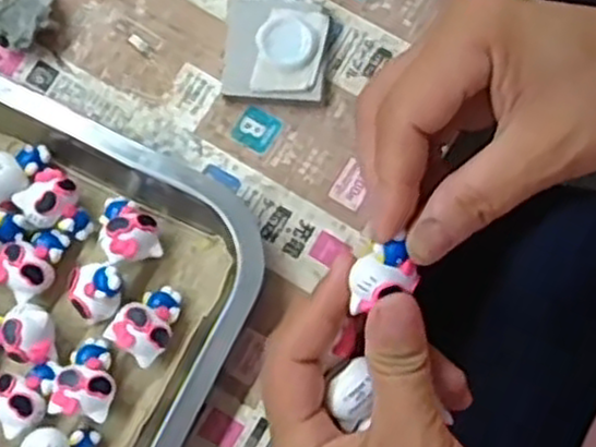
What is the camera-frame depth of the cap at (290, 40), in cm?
39.1
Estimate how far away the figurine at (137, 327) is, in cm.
35.7
